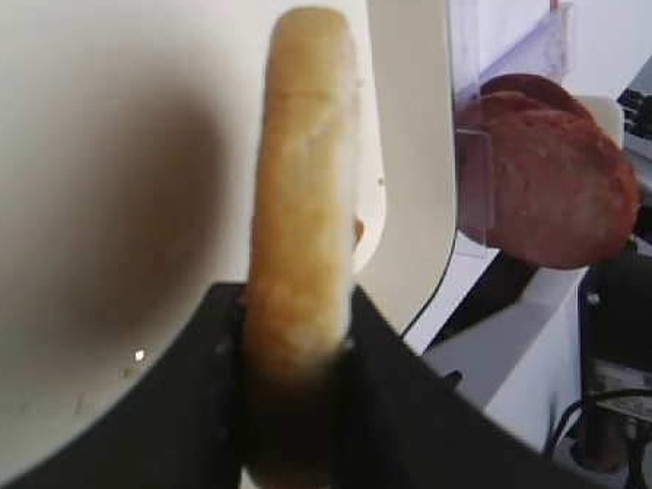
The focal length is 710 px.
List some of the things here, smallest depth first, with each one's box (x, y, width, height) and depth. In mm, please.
- red salami slice: [459, 109, 180, 160], 248 mm
- red salami slice: [455, 91, 91, 40], 252 mm
- red salami slice: [480, 74, 115, 47], 267 mm

